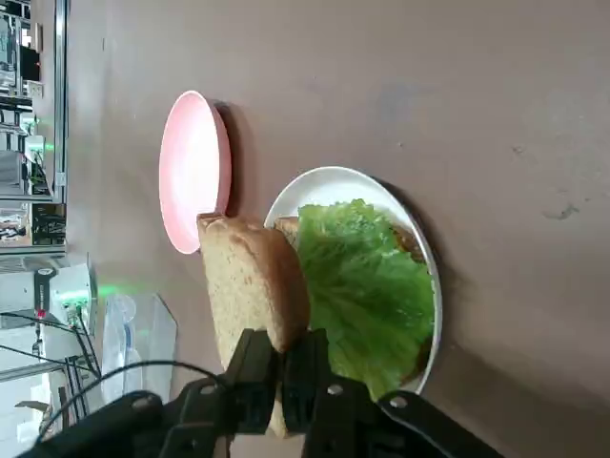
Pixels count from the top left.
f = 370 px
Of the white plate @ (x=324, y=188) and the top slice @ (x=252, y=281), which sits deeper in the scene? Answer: white plate
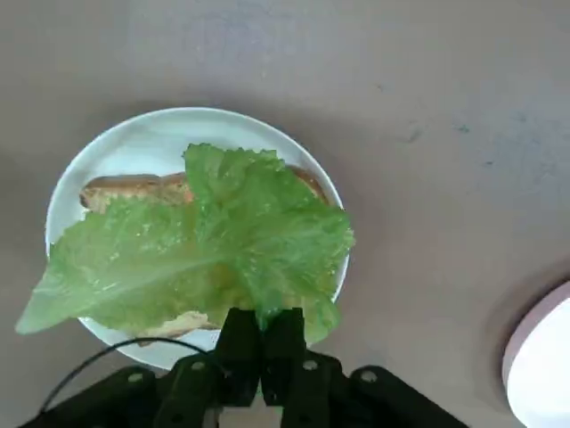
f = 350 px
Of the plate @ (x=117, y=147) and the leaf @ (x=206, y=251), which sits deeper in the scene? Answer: plate
